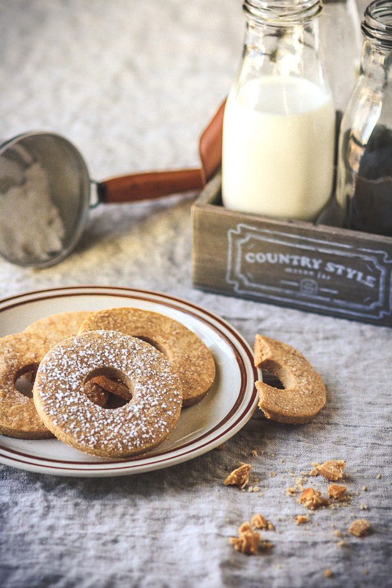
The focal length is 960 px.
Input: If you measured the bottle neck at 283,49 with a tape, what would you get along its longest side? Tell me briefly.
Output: Best guess, 4.5 cm.
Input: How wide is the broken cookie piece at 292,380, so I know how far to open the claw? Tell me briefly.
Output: About 3.3 cm, judging by the image.
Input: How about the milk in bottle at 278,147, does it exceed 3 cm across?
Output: yes
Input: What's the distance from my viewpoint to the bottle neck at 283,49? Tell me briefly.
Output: Depth: 56.4 cm.
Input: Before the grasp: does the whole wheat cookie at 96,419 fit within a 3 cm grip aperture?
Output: no
